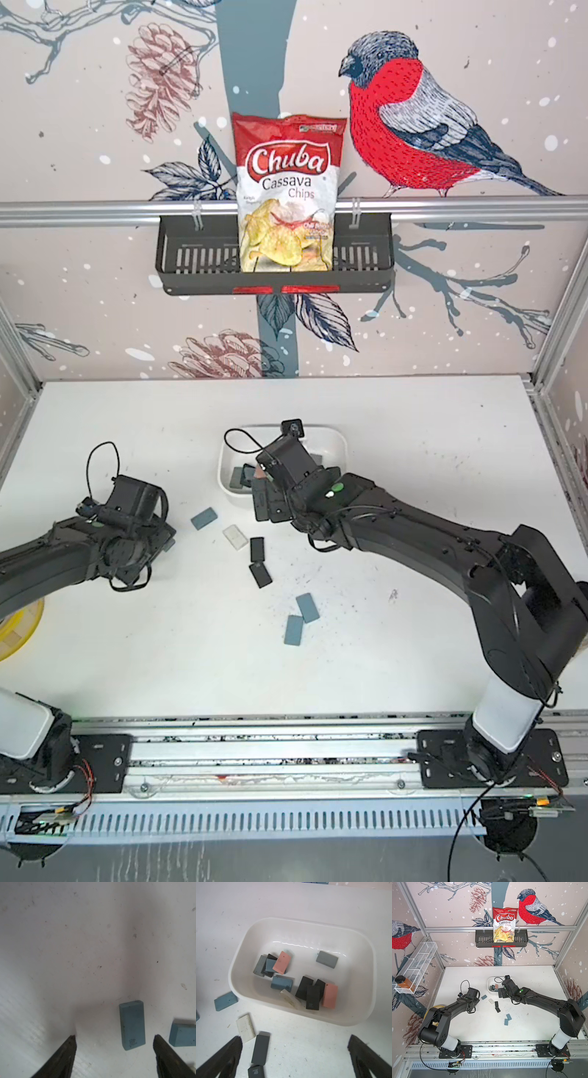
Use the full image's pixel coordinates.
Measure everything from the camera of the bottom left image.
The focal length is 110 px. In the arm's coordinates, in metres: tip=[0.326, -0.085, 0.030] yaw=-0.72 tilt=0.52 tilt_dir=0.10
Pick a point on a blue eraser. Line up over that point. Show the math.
Blue eraser: at (132, 1024)
Where the gripper would land: (106, 1028)
Gap right in the picture: about 0.024 m
Gap up in the picture: about 0.005 m
Picture right, in the arm's axes = (cos(yaw), sin(yaw)) = (cos(-0.72), sin(-0.72)) = (0.752, -0.659)
Picture up, in the arm's axes = (-sin(yaw), cos(yaw)) = (0.659, 0.752)
Move = gap right * picture right + gap up * picture up = 0.024 * (0.752, -0.659) + 0.005 * (0.659, 0.752) = (0.021, -0.012) m
Goal = tip + move = (0.326, -0.085) + (0.021, -0.012) = (0.347, -0.097) m
Distance to move = sqrt(0.021^2 + (-0.012)^2) = 0.024 m
Lined up to begin with (within 0.02 m)? 0.024 >= 0.02, so no
